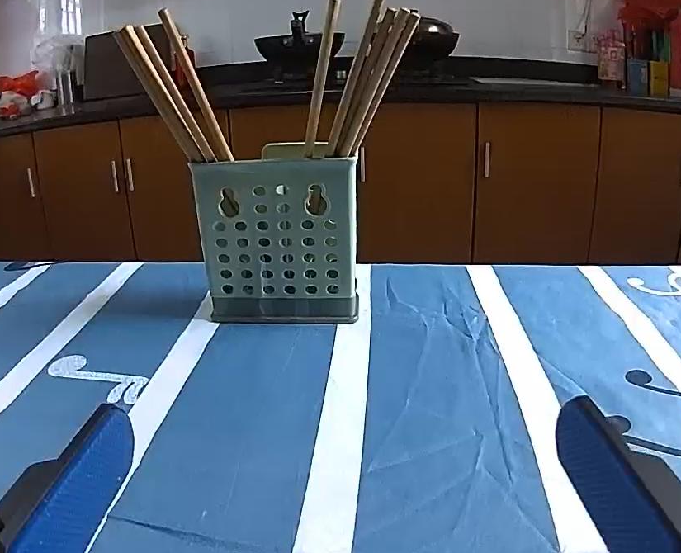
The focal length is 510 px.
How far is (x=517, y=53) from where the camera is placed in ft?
6.08

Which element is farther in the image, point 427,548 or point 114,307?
point 114,307

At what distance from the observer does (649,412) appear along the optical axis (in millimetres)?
297

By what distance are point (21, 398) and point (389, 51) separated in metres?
0.37

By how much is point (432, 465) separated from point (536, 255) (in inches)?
57.78

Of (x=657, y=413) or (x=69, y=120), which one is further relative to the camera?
(x=69, y=120)

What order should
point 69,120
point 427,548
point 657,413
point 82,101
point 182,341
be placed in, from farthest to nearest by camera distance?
point 82,101
point 69,120
point 182,341
point 657,413
point 427,548

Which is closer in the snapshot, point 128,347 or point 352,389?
point 352,389

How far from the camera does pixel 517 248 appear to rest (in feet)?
5.25

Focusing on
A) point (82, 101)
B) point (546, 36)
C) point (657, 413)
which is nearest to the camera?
point (657, 413)

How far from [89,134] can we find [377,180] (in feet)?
3.19

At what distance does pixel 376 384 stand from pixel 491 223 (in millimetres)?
1323

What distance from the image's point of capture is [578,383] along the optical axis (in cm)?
33.7

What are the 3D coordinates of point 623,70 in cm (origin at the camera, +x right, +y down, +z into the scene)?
(114.9, -82.7, 171.8)

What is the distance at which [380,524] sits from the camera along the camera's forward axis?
0.24 metres

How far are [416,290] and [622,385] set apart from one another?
0.22m

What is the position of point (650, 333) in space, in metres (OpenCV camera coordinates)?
(0.276, 0.053, 0.394)

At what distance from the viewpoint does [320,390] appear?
35.0 cm

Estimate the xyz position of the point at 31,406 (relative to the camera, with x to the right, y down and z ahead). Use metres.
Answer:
(-0.228, 0.098, 0.319)

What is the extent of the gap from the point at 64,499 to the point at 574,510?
24.8cm

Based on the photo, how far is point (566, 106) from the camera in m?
1.40

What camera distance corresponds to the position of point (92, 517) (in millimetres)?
89

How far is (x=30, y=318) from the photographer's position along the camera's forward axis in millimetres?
446
